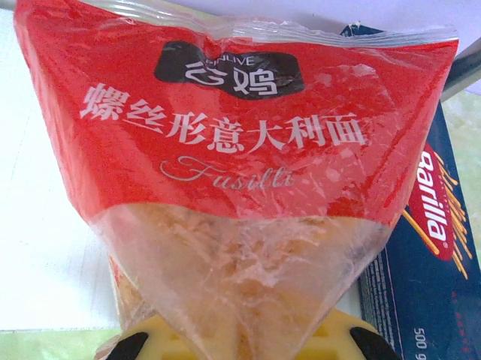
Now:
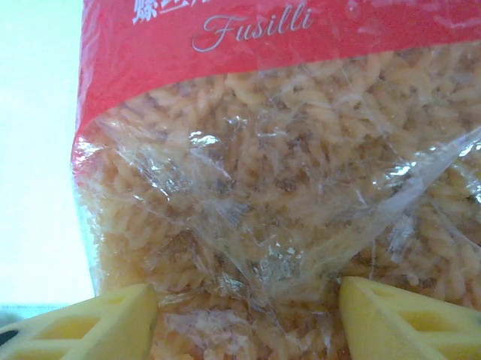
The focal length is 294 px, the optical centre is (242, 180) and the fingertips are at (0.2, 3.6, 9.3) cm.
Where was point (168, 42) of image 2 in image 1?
[135, 156]
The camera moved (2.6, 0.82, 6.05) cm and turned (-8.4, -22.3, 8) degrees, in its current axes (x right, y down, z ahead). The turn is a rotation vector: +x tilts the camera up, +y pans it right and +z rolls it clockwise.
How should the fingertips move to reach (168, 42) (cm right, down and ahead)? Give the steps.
In image 1: (135, 156)
Lens distortion: small
Without the rotation = (135, 156) rotated by (8.4, 22.3, -8) degrees = (248, 121)
Disparity in x = 248 - 168 = 80 px
Pixels from centre = 248 - 242 = 6 px
Depth = (focal length * move right - pixels from centre * move ahead) / disparity = (294 * 2.6 - 6 * 6.05) / 80 = (764.4 - 36.3) / 80 = 728.1 / 80 = 9.1 cm
Right of the camera = (x - centre x) * depth / focal length = (168 - 242) * 9.1 / 294 = -2.3 cm
Down from the camera = (y - centre y) * depth / focal length = (42 - 180) * 9.1 / 294 = -4.3 cm
From the fingertips = (right, down, depth) - fingertips = (-2.3, -4.3, 9.1) - (0.2, 3.6, 9.3) = (-2.5, -7.9, -0.2) cm
Is that point where the fingertips would close? no
